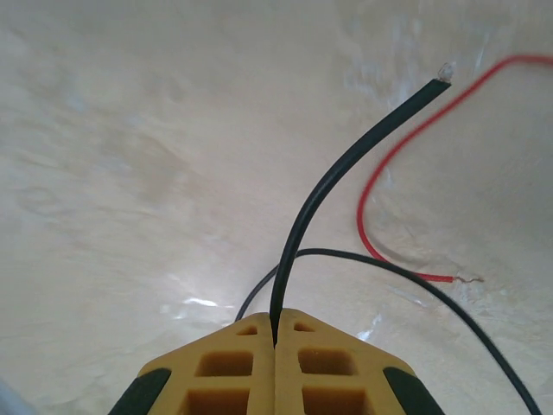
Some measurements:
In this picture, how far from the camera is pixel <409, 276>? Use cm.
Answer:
18.4
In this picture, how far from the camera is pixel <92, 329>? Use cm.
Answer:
23.5
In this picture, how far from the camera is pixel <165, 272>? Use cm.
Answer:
22.2
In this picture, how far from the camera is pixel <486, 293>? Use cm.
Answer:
17.5
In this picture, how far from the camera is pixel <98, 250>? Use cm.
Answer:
23.6
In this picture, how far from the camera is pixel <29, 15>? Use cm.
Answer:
25.8
